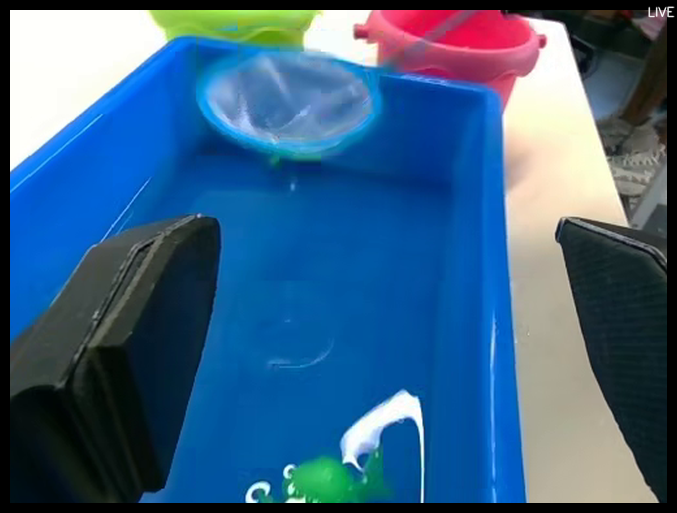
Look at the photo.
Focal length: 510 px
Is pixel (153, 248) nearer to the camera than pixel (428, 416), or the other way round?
pixel (153, 248)
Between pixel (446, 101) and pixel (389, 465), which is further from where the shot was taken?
pixel (446, 101)
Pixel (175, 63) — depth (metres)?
0.279m
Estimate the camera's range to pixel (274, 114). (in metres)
0.279m
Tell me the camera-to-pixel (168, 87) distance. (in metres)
0.277m
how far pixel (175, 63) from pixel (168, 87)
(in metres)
0.014m
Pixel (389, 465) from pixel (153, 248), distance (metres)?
0.139m
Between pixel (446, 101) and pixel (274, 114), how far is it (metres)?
0.095m
